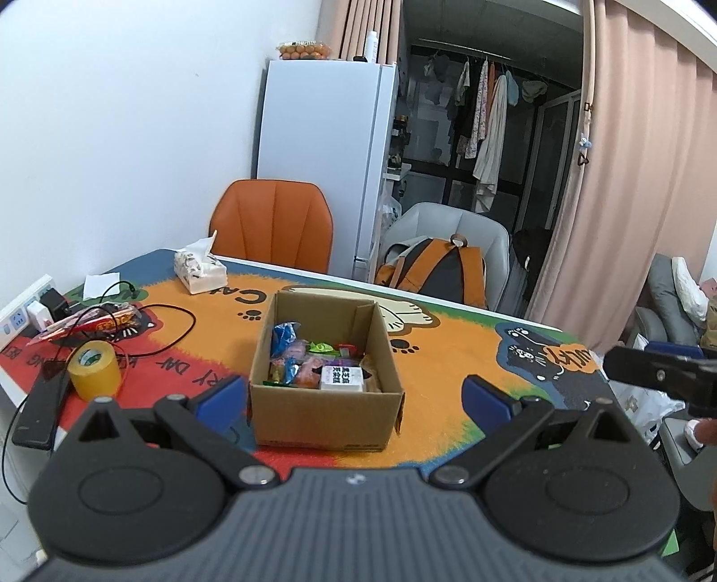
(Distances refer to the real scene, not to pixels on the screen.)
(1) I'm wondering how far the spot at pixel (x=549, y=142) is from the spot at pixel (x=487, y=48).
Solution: 3.5 feet
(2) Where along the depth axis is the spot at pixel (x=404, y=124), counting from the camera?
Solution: 9.8 feet
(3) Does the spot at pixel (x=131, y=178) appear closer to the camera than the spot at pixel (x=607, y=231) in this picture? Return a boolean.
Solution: true
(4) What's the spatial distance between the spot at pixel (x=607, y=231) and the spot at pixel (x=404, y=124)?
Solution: 7.3 feet
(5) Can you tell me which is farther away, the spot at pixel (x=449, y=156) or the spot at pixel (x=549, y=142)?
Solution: the spot at pixel (x=449, y=156)
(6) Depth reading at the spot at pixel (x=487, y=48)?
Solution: 7.4 feet
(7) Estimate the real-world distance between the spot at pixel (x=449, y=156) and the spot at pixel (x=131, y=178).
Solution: 10.4 feet
